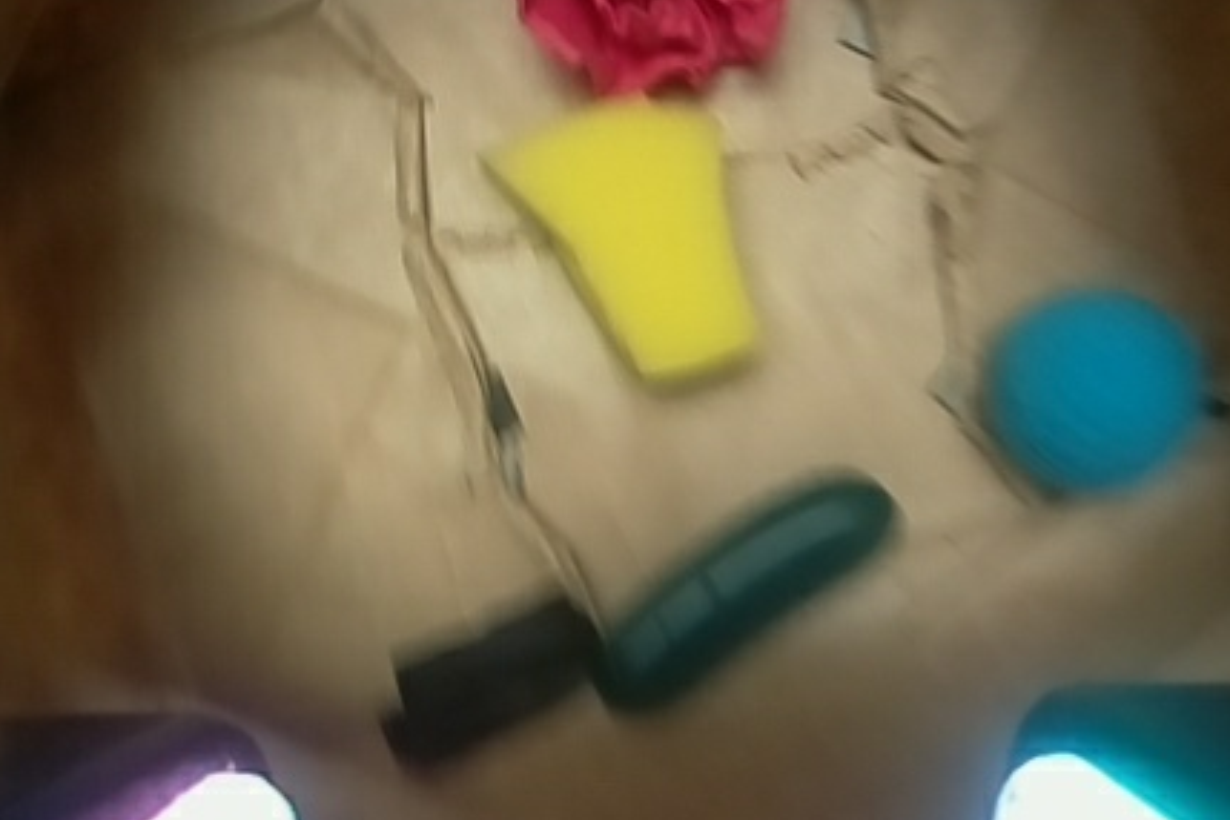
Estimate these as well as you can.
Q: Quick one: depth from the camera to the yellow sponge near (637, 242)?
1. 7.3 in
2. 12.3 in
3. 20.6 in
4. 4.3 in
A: 1. 7.3 in
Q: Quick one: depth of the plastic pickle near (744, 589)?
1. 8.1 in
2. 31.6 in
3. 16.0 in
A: 1. 8.1 in
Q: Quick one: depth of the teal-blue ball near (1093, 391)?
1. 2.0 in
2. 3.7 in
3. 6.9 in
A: 3. 6.9 in
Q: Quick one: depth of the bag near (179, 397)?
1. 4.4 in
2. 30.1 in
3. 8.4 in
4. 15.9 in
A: 3. 8.4 in
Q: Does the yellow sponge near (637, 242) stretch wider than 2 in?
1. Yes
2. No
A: 2. No
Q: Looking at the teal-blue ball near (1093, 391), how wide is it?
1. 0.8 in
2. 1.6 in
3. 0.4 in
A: 2. 1.6 in
